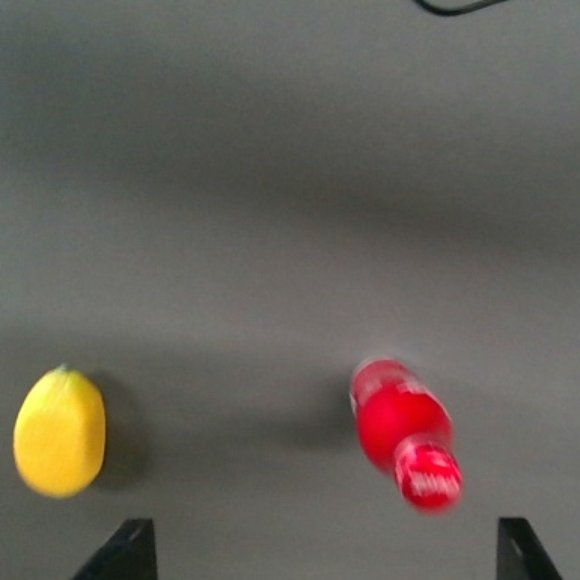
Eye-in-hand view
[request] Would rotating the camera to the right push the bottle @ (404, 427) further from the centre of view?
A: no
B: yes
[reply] A: no
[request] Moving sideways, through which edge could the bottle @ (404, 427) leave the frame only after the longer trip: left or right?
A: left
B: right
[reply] A: left
